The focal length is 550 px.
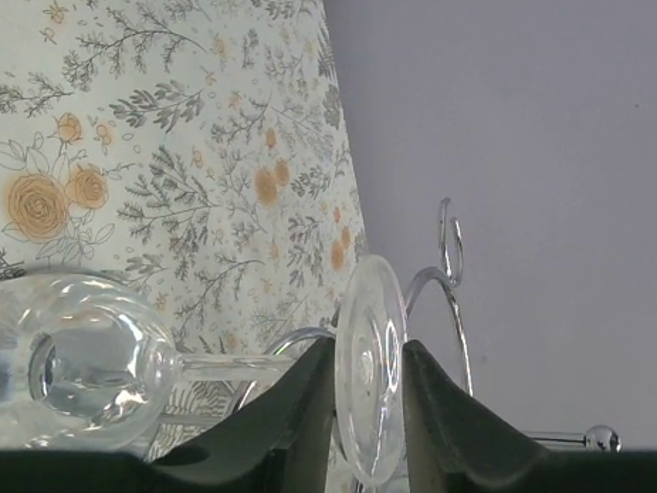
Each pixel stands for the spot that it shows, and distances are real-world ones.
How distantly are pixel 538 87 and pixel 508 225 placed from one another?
195mm

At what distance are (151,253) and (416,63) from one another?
50.0cm

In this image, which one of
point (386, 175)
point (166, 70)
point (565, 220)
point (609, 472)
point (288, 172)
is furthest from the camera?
point (386, 175)

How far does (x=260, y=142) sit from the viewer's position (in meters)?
0.578

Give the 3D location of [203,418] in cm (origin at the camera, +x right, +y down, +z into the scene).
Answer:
(-10.3, 14.3, 46.3)

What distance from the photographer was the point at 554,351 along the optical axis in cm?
82.8

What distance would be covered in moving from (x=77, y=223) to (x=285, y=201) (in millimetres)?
274

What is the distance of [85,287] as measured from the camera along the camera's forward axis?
0.350 m

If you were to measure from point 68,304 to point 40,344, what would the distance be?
3.1cm

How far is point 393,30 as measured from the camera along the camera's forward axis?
0.766 m

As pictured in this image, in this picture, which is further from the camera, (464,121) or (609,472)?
(464,121)

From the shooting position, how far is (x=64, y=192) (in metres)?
0.362

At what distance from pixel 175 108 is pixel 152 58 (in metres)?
0.040

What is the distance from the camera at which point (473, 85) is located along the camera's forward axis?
2.461 feet

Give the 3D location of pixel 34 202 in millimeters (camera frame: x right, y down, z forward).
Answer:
(-173, -26, 343)

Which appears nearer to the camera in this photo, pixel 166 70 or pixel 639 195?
pixel 166 70

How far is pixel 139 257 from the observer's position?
41.4cm

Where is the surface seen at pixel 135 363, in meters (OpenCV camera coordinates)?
(-0.128, 0.078, 0.378)

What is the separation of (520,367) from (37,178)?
742mm

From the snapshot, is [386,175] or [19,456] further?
[386,175]

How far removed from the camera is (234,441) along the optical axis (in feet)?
0.259

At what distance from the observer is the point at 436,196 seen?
2.688ft

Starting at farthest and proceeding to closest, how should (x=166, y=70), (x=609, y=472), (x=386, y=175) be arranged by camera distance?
(x=386, y=175), (x=166, y=70), (x=609, y=472)
